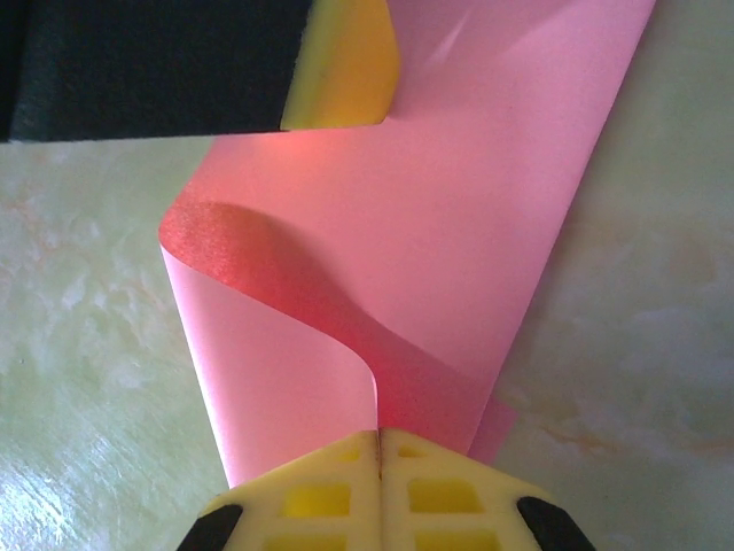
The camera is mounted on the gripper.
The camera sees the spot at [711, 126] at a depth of 3.3 in.
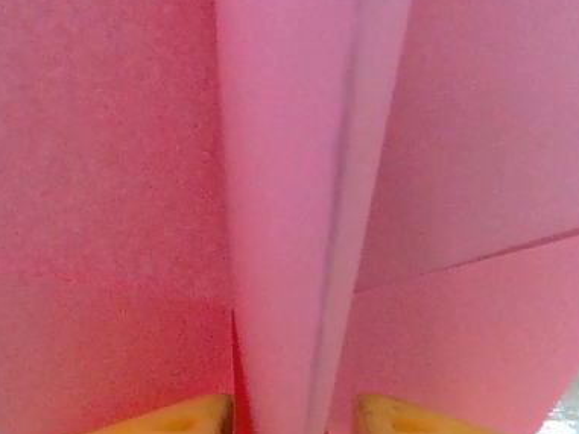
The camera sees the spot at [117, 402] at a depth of 3.4 in.
